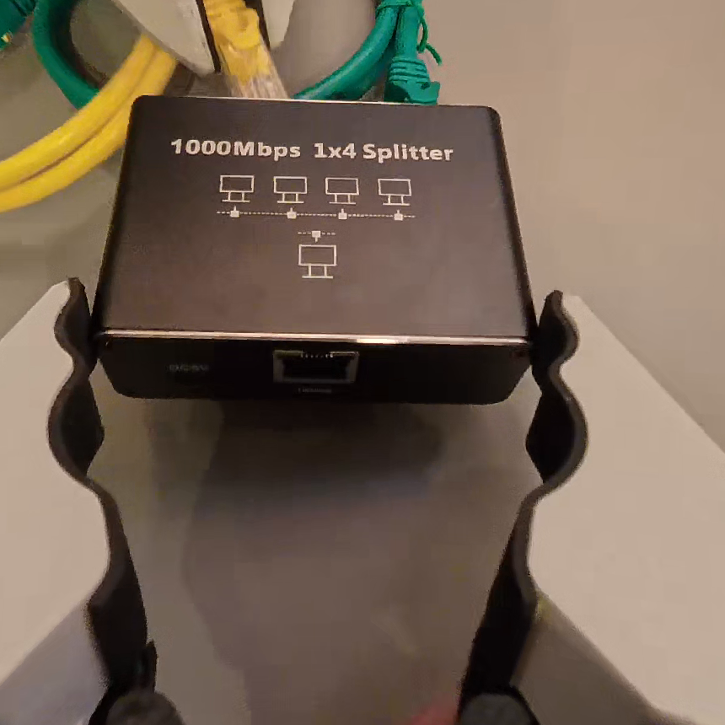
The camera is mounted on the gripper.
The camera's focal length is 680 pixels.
1. What's the camera's distance to point (43, 526) (m)? No need to be exact. Reply in plain English.
I'd say 0.08 meters.
2. how much behind point (640, 499) is point (719, 238)
(Unit: m) No need to be exact. Reply in plain English.
Depth difference is 0.09 meters.
3. how much behind point (22, 473) is point (39, 325)
(Unit: m) No need to be exact. Reply in plain English.
The gap is 0.03 meters.
4. Estimate how far from the lens point (276, 217) is. (Unit: m) No need to be exact. Reply in plain English.
Roughly 0.13 meters from the viewpoint.
5. Distance of point (426, 233) from the lens (m)? No need to be exact. Reply in plain English.
0.14 meters.
